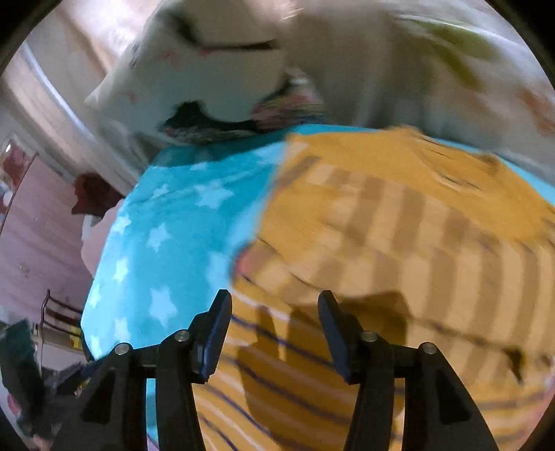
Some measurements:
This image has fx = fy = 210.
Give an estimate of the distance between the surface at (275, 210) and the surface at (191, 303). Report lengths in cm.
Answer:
12.9 centimeters
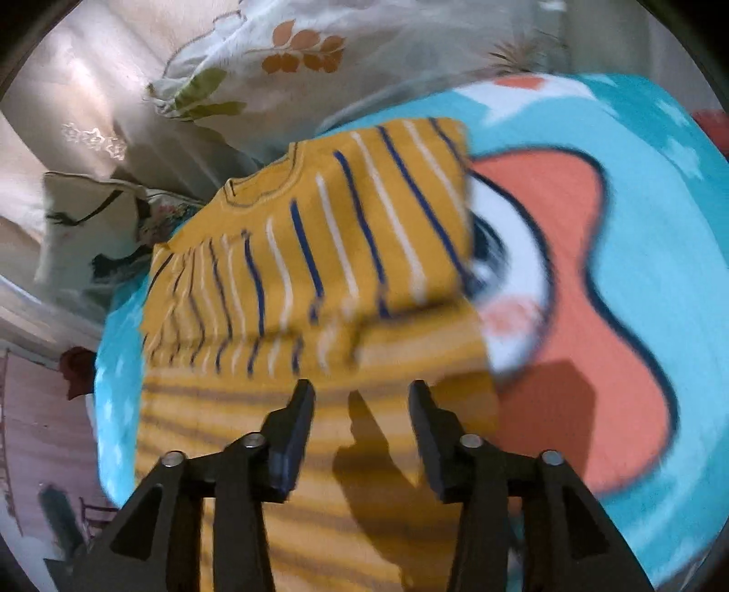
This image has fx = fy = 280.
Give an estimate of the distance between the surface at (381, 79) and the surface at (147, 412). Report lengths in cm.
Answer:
45.0 centimeters
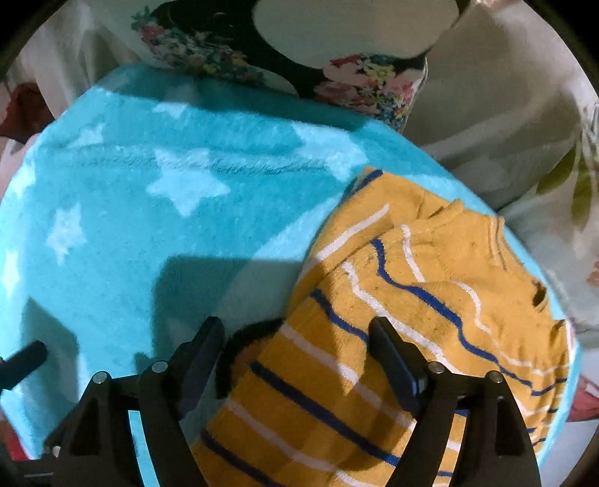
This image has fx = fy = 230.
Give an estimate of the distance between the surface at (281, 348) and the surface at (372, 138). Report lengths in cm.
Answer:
16.7 centimeters
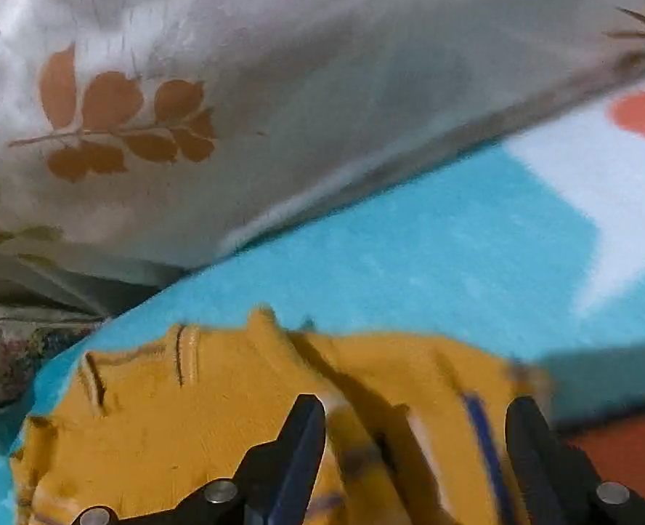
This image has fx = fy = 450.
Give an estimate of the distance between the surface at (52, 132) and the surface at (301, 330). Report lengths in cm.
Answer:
13.9 centimeters
